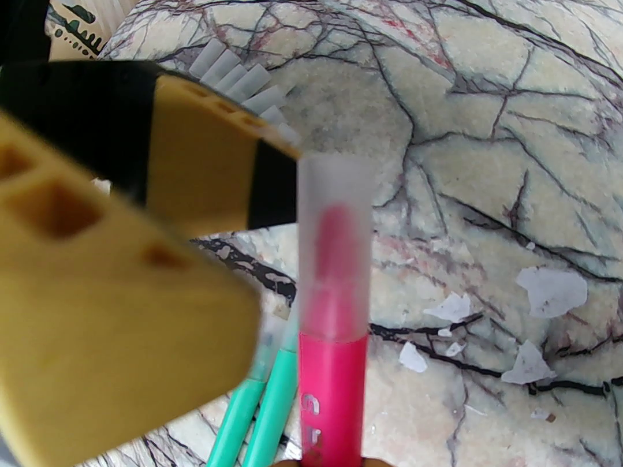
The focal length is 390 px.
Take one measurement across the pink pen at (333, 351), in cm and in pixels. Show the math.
Real span ≈ 1.4 cm
Endpoints: (298, 351), (366, 352)
Apparent span = √((366 − 298)² + (352 − 351)²) = 68 px
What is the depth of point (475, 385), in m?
0.16
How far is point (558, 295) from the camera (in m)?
0.16
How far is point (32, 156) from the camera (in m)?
0.04
